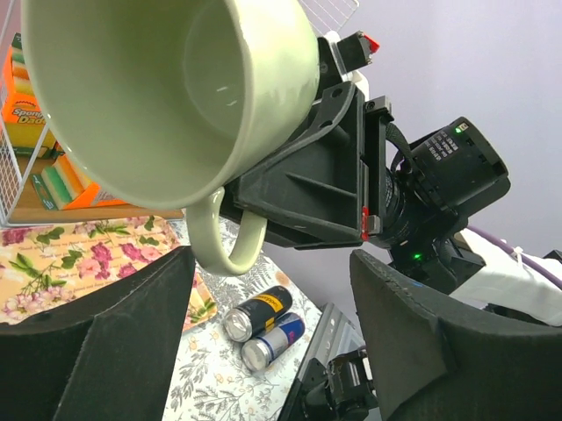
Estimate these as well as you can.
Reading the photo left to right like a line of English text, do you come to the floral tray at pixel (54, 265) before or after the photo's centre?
before

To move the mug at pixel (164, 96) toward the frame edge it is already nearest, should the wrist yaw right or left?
right

